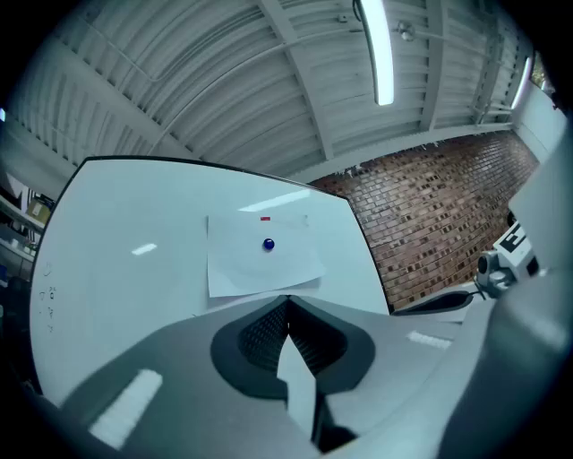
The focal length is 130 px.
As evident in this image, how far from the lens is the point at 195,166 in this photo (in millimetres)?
339

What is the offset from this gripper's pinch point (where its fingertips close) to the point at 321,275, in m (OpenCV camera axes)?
(0.092, 0.079, 0.252)

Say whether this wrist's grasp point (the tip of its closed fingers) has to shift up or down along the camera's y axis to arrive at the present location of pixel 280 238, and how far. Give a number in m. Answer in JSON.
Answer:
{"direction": "up", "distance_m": 0.028}

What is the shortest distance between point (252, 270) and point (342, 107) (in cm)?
181.1

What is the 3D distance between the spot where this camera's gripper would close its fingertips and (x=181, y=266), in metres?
0.239

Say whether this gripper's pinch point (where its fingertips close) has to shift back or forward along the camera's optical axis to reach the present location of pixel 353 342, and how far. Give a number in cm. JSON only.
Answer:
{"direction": "back", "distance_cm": 6.5}

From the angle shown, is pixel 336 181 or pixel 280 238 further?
pixel 336 181

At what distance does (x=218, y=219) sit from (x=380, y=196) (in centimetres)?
140.3

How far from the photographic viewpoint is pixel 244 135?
1322mm

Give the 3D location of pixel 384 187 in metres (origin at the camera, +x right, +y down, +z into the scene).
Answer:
(0.986, -0.410, 1.156)

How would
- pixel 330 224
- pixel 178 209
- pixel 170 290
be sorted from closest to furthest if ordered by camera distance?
pixel 170 290
pixel 178 209
pixel 330 224

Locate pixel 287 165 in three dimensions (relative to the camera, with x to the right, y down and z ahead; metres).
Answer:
(0.020, -0.872, 1.763)

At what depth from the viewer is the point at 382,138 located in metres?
1.447

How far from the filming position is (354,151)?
1.446 meters

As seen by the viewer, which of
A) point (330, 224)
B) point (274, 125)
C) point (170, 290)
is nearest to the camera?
point (170, 290)

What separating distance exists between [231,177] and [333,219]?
0.399m

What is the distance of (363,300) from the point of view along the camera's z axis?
1.279ft

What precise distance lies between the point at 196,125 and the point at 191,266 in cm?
162.4

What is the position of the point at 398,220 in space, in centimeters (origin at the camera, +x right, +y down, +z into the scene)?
(100.7, -6.8, 100.6)

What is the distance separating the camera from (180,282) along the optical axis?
0.205 metres

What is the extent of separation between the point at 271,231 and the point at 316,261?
0.503 feet

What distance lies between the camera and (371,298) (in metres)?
0.414

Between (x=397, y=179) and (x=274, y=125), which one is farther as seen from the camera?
(x=274, y=125)

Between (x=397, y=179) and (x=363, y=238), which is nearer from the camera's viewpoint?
(x=363, y=238)

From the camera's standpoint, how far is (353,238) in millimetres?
526

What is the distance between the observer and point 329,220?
0.505 meters

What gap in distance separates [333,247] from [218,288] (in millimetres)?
359
